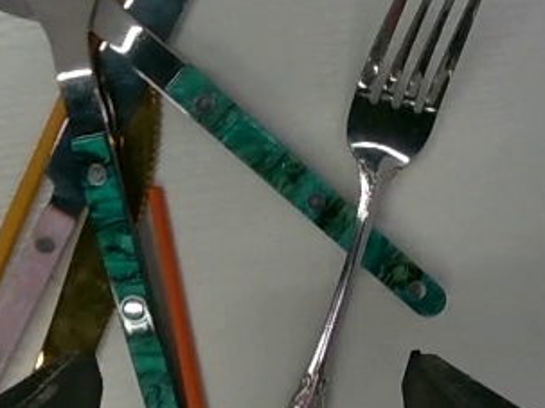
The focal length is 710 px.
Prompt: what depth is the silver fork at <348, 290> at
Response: About 23.6 centimeters

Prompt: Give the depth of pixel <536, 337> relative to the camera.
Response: About 24.4 centimeters

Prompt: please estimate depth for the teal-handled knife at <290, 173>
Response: About 22.4 centimeters

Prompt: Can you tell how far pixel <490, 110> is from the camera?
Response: About 22.9 centimeters

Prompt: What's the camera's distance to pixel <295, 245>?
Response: About 23.7 centimeters

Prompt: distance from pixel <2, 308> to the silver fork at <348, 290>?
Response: About 11.7 centimeters

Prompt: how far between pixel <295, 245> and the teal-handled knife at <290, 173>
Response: About 2.7 centimeters

